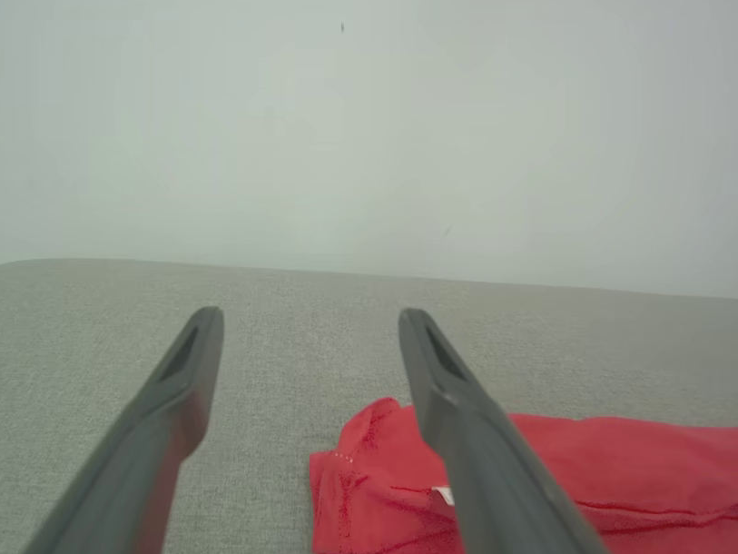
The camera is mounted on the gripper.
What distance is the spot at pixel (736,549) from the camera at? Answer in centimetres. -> 22.3 centimetres
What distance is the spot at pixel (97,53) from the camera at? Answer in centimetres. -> 49.0 centimetres
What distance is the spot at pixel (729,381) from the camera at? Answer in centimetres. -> 36.9 centimetres
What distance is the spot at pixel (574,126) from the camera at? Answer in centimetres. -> 63.9 centimetres
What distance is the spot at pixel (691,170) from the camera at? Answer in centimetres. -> 69.5 centimetres
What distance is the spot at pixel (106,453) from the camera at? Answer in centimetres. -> 6.1 centimetres
